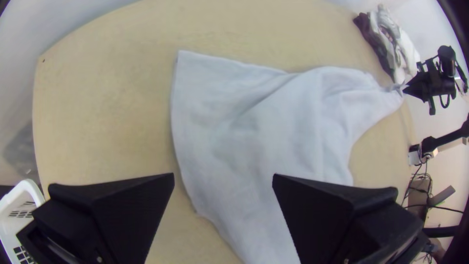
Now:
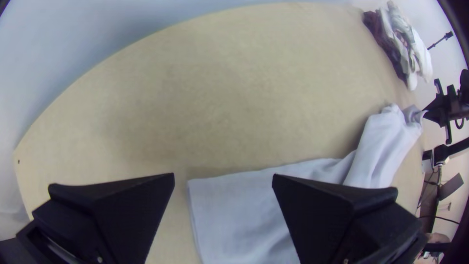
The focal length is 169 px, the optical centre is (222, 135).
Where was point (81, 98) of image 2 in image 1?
[119, 18]
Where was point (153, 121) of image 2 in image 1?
[165, 29]
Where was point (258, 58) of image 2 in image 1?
[242, 13]
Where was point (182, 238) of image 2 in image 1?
[162, 98]
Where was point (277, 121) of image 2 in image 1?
[248, 43]
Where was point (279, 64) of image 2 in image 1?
[257, 18]
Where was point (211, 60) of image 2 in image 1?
[209, 9]
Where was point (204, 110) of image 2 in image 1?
[199, 29]
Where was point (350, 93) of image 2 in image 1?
[318, 50]
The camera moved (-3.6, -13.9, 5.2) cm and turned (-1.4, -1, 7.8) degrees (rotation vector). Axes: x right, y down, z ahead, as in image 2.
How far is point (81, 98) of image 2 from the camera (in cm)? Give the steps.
In image 1: (119, 18)
Lens distortion: too large to triangulate
Depth by eye: about 14.6 cm
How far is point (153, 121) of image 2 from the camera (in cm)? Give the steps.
In image 1: (165, 29)
Lens distortion: too large to triangulate
Depth by eye: about 15.6 cm
